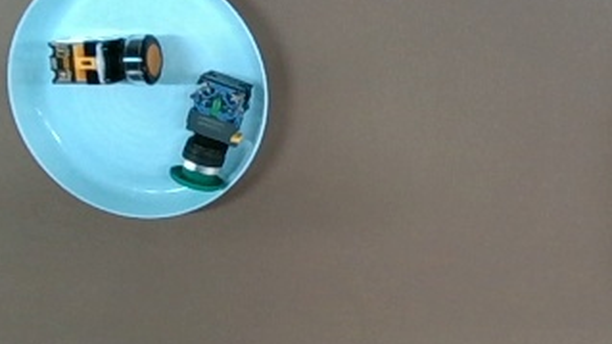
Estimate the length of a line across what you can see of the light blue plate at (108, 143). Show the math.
True size ≈ 18.3 cm
Edge pixels: (50, 175), (225, 0)
Apparent size = √((225 - 50)² + (175 - 0)²) = 247 px
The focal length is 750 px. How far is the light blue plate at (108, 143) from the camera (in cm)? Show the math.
Depth = focal length · true size / apparent size = 750 · 18.3 / 247 = 55.6 cm
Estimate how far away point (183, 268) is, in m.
0.564
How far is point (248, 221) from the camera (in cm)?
55.2
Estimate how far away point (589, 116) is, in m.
0.517
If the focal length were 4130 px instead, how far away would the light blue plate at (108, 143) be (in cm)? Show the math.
Depth = focal length · true size / apparent size = 4130 · 18.3 / 247 = 306.0 cm
